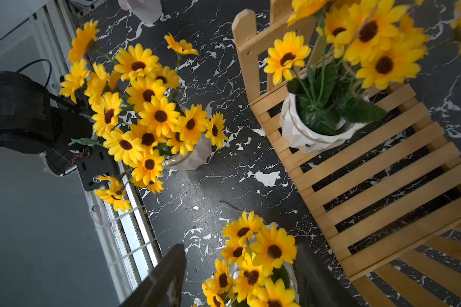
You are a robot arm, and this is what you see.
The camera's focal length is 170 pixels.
**Question:** Work out how far left or right the sunflower pot near <304, 139> is from the claw.
A) left: 7.3 cm
B) right: 7.3 cm
**Answer:** B

**Question:** How far forward along the gripper's pointing direction does the sunflower pot near <304, 139> sit relative to the gripper's fingertips?
A) 12.7 cm
B) 19.4 cm
**Answer:** A

**Question:** up or down, tool frame, gripper line to the sunflower pot near <304, 139>, how far
In cm, please.
**Answer:** Up: 1.1 cm.

